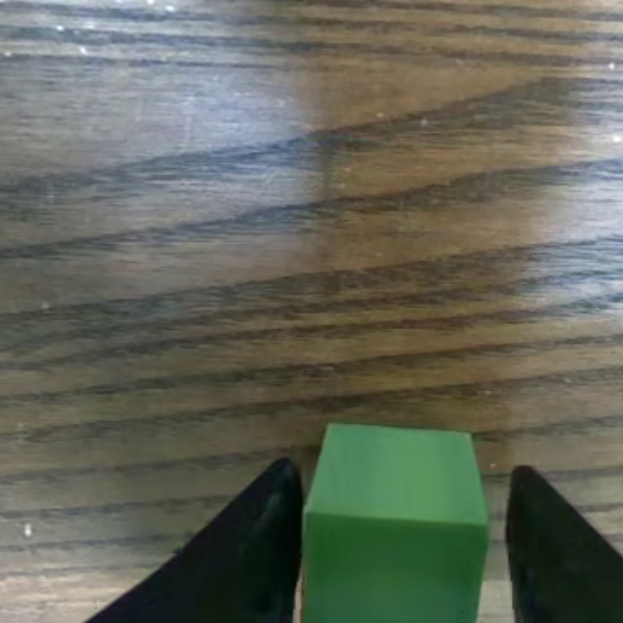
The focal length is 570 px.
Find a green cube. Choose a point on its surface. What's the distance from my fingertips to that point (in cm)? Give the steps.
Where the fingertips would meet: at (400, 491), depth ≈ 9.9 cm
Green cube: at (395, 509), depth ≈ 7.9 cm
Ahead = object depth - fingertip depth = 7.9 - 9.9 = -2.0 cm
Right of the fingertips ≈ -0.1 cm
Down from the fingertips ≈ -0.4 cm
Total distance = √(ahead² + right² + down²) = √((-2.0)² + (-0.1)² + (-0.4)²) = 2.0 cm
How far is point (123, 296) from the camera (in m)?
0.10
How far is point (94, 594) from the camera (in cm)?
11.3
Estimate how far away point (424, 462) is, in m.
0.09
